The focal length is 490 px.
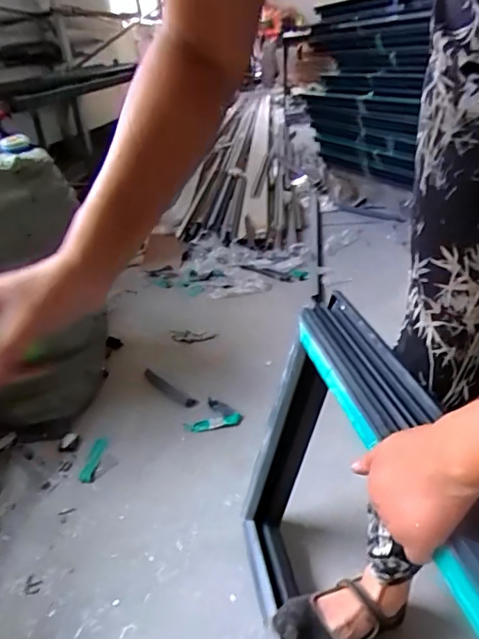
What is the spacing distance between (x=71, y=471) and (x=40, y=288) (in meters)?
0.877

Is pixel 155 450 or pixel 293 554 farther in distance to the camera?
pixel 155 450

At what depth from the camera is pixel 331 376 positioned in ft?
1.900

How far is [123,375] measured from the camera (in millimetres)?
1420

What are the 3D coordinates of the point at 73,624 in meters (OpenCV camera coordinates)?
(-0.276, 0.507, 0.808)

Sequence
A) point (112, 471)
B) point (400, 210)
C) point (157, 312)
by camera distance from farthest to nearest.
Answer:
point (400, 210) > point (157, 312) > point (112, 471)

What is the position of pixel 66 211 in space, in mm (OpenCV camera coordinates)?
(-414, -258, 1160)

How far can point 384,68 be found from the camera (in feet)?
5.893

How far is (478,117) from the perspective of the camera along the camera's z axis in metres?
0.424

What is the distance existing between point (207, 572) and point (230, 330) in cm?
81.7

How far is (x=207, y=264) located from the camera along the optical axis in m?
1.989

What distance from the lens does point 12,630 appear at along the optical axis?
805mm

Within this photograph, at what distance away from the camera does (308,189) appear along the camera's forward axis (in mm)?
2711

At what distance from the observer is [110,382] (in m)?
1.409

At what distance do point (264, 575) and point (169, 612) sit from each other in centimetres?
18.4

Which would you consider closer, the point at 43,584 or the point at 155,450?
the point at 43,584

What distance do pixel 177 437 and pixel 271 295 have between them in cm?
73.8

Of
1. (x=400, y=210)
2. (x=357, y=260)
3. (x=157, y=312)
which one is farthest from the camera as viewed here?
(x=400, y=210)

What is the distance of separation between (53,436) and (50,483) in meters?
0.156

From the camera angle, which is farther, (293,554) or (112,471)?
(112,471)

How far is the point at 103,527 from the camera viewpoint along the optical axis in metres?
0.975

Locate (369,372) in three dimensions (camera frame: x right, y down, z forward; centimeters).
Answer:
(14.9, 6.1, 55.6)

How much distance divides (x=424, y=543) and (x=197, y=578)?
607 millimetres
